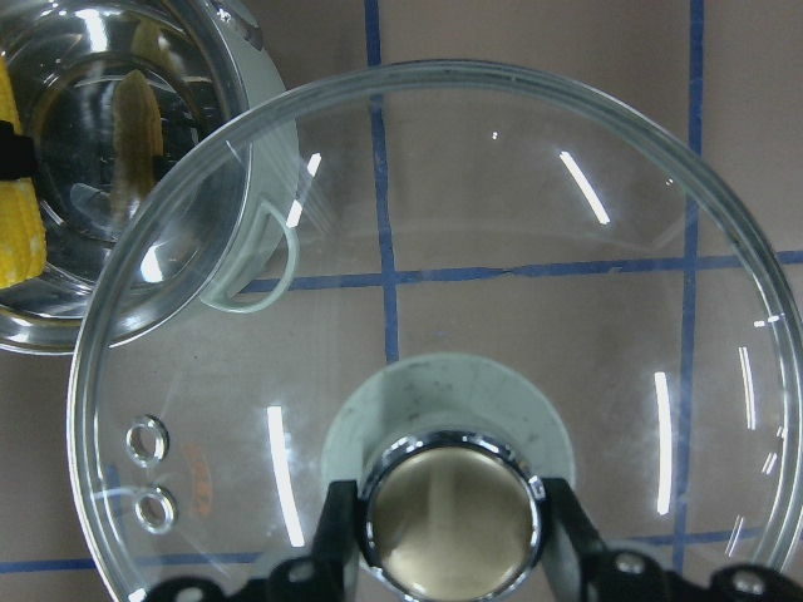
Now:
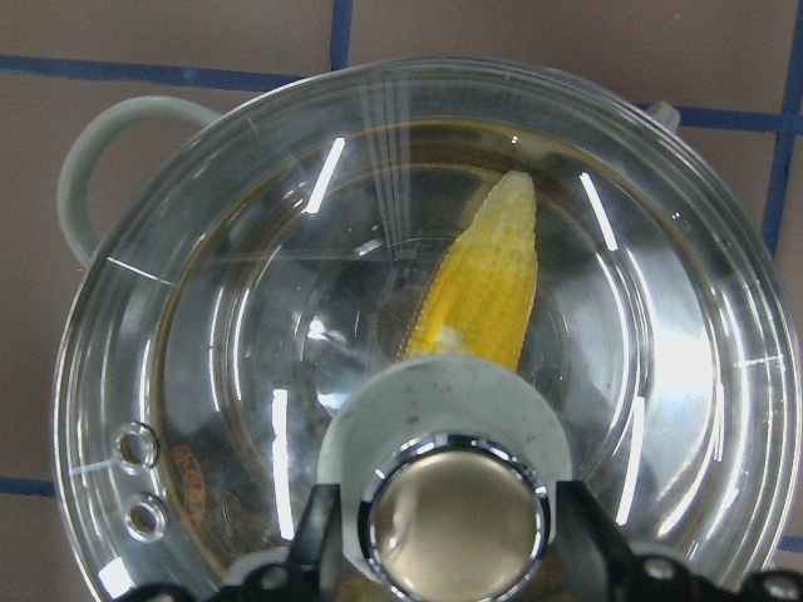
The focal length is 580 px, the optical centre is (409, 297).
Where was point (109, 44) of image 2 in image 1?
out of view
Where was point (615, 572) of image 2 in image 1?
on the gripper
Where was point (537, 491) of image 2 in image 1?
moved
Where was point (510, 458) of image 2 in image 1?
moved
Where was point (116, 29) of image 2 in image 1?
out of view
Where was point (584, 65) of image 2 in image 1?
out of view
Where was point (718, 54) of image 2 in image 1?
out of view
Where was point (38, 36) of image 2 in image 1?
out of view
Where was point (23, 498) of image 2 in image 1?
out of view
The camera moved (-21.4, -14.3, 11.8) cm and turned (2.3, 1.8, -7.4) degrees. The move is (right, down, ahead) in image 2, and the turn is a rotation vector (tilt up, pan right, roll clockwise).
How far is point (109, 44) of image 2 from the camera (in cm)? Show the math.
Same point in image 1: out of view, so can't triangulate
Depth by eye ≈ 30.5 cm
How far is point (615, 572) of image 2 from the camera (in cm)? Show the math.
Same point in image 1: it moves with the camera, so can't triangulate
Depth by eye ≈ 11.4 cm
